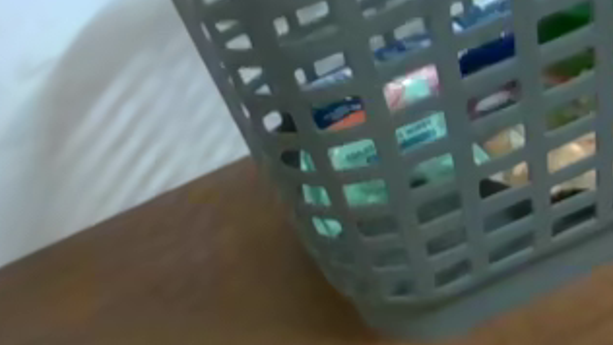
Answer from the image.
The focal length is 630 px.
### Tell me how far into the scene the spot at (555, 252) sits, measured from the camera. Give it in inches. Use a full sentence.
In this image, the depth of the spot at (555, 252) is roughly 14.5 inches.

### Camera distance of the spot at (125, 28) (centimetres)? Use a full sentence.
The spot at (125, 28) appears at a camera distance of 57.1 centimetres.

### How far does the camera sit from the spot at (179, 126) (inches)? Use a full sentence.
The distance between the lens and the spot at (179, 126) is 24.6 inches.

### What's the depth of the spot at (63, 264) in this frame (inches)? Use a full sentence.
The z-distance from the camera to the spot at (63, 264) is 22.8 inches.

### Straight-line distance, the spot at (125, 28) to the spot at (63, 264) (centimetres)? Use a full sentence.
From the spot at (125, 28) to the spot at (63, 264) it is 23.3 centimetres.

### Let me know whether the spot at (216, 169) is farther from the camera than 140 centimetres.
No.

